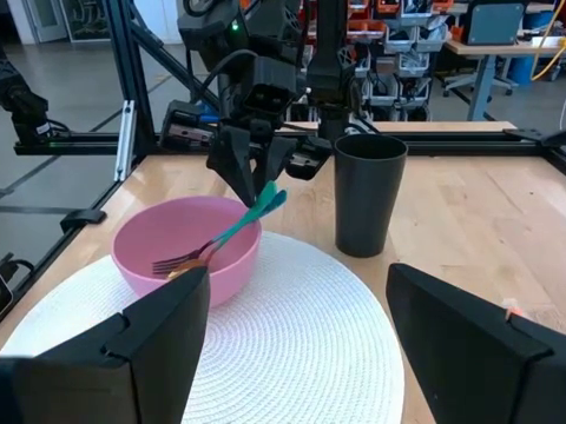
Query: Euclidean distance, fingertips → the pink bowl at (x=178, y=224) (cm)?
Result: about 34.2 centimetres
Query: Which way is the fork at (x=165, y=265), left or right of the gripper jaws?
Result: left
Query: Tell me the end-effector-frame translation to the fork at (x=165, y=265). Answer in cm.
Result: left by 11.6 centimetres; down by 15.0 centimetres; forward by 28.5 centimetres
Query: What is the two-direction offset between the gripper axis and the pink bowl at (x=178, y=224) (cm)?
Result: left by 10.3 centimetres; down by 10.9 centimetres
